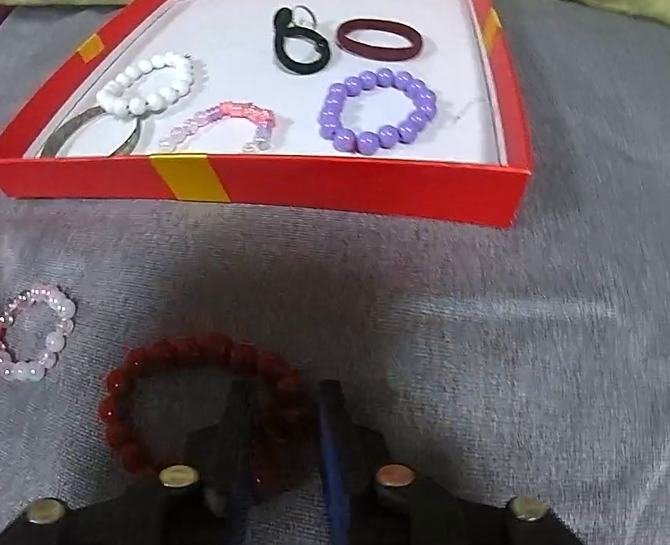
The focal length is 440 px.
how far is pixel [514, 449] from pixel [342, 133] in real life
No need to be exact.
about 14 cm
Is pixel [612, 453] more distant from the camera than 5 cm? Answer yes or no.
yes
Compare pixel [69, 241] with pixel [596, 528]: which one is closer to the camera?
pixel [596, 528]
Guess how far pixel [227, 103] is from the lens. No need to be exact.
about 20 cm
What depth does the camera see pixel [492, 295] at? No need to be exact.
about 14 cm
